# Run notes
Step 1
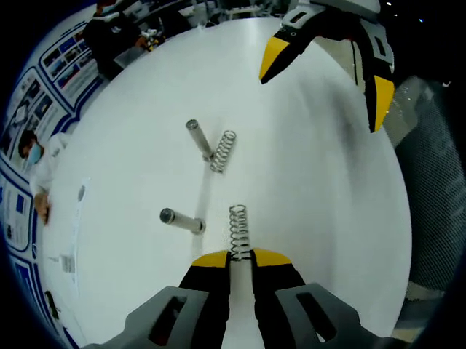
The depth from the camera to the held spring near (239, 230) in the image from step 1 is 5.6 inches.
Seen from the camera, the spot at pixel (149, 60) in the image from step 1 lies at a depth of 21.0 inches.
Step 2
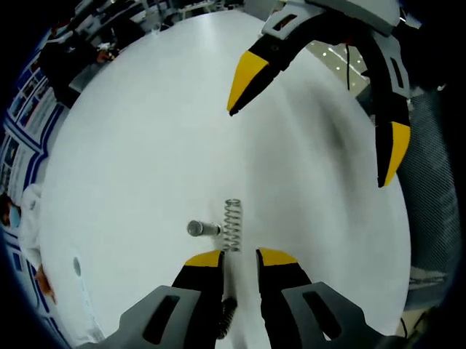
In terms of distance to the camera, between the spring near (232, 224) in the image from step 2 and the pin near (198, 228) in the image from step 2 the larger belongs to the spring.
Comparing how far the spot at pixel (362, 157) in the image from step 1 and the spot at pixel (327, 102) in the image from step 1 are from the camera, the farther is the spot at pixel (327, 102) in the image from step 1.
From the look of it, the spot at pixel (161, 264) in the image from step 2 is 5.5 inches from the camera.
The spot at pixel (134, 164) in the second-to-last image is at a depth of 8.0 inches.
